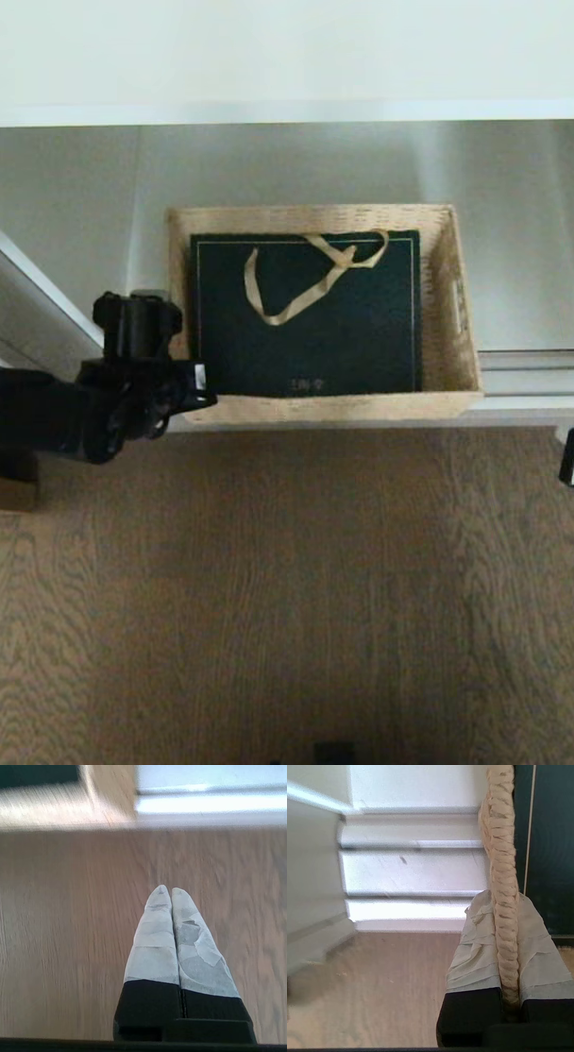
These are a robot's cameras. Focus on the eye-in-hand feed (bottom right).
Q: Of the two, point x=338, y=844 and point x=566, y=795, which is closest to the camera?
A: point x=566, y=795
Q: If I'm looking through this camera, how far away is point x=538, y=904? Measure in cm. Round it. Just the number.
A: 18
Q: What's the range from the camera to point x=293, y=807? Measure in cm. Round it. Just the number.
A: 17
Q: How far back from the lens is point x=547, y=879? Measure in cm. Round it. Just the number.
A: 17
